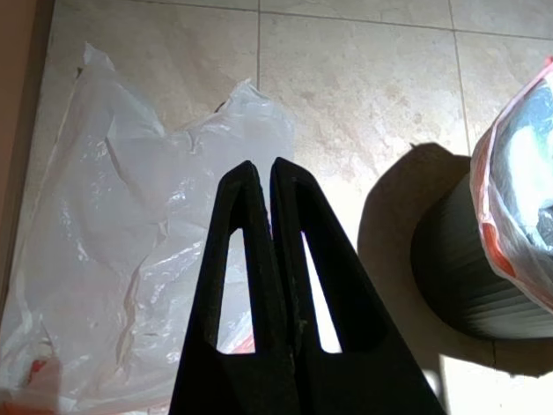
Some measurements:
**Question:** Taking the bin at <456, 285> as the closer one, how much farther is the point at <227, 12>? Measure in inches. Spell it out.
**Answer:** seven inches

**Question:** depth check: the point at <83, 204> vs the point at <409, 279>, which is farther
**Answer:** the point at <409, 279>

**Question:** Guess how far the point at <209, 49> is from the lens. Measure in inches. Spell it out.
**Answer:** thirty-two inches

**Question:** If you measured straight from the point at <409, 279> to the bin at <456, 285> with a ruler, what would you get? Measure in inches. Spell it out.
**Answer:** four inches

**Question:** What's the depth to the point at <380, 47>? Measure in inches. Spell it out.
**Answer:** thirty-five inches

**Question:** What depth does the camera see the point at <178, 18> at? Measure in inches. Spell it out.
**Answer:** thirty-two inches

